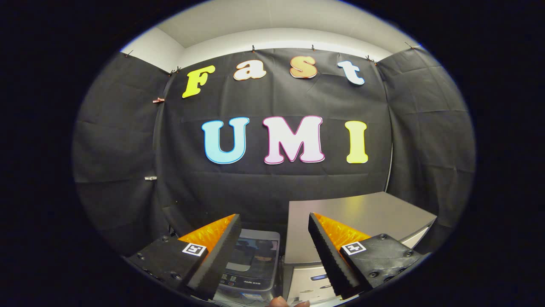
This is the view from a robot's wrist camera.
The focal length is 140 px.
(1) Which is closer: the spot at (259, 219), the grey cabinet at (354, 218)?
[a] the spot at (259, 219)
[b] the grey cabinet at (354, 218)
Solution: b
(2) How far off is the spot at (176, 109) from whoever took this picture?
[a] 83.2 cm
[b] 143.8 cm
Solution: a
(3) Say whether the spot at (232, 157) is located less than 200 cm from the camera that shot this.
[a] No
[b] Yes
Solution: b
(4) Work out how far the spot at (249, 116) is from the camera's viewpoint.
[a] 81.1 cm
[b] 56.9 cm
Solution: a
